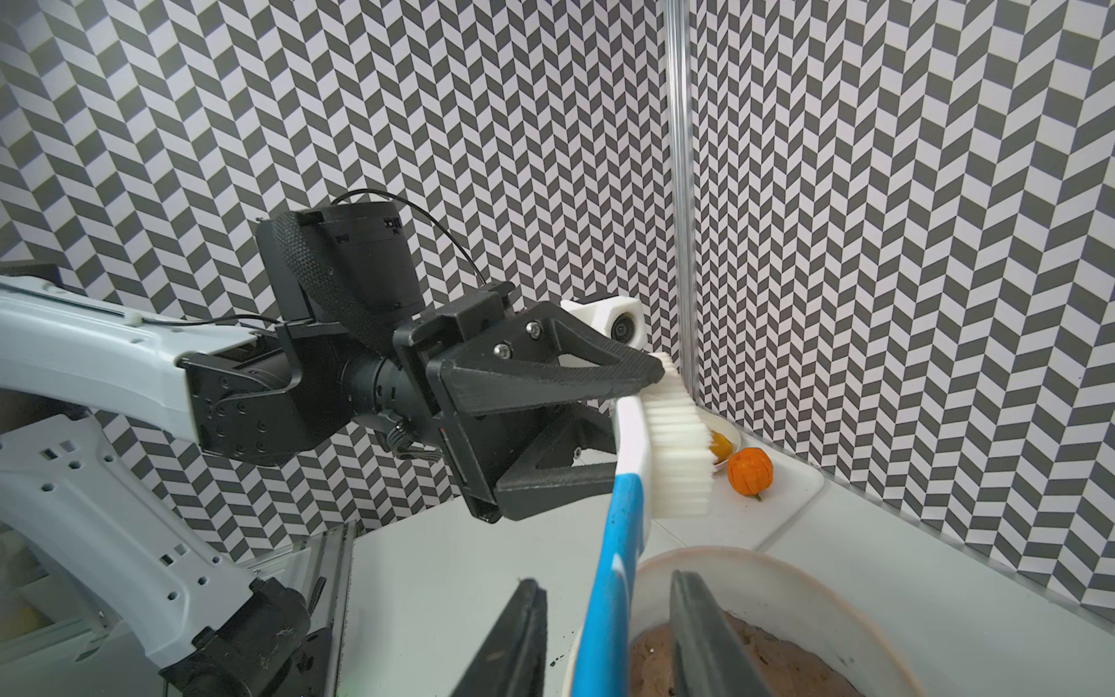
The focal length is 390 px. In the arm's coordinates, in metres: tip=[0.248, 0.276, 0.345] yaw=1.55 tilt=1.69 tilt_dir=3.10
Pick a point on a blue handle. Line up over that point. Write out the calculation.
Blue handle: at (616, 579)
Where the gripper would land: (603, 587)
Error right in the image ≈ 0.003 m
Error up in the image ≈ -0.008 m (measured in the arm's xy plane; from this camera angle, the point appears above the landing spot)
Image right, in the arm's axes = (cos(yaw), sin(yaw)) = (cos(1.55), sin(1.55)) = (0.021, 1.000)
Image up, in the arm's axes = (-sin(yaw), cos(yaw)) = (-1.000, 0.021)
Move = error right × image right + error up × image up = 0.003 × (0.021, 1.000) + (-0.008) × (-1.000, 0.021) = (0.008, 0.003) m
Target = tip + move = (0.248, 0.276) + (0.008, 0.003) = (0.256, 0.279) m
Distance to move = √(0.008² + 0.003²) = 0.009 m
Lined up before the move (within 0.02 m)? 0.009 < 0.02, so yes
